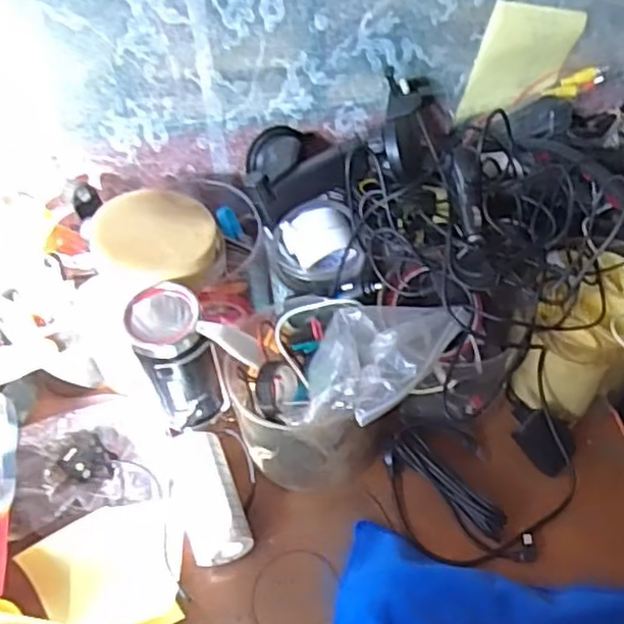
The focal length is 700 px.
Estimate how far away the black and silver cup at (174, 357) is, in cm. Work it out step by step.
Edges: (152, 285), (200, 427)
Physical size ≈ 12.5 cm
Size in pixels = √((200 − 152)² + (427 − 285)²) = 150 px
Depth = focal length × physical size ÷ size in pixels = 700 × 12.5 ÷ 150 = 58.3 cm
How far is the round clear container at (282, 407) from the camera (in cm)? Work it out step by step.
Edges: (280, 318), (329, 489)
Physical size ≈ 14.9 cm
Size in pixels = √((329 − 280)² + (489 − 318)²) = 178 px
Depth = focal length × physical size ÷ size in pixels = 700 × 14.9 ÷ 178 = 58.6 cm
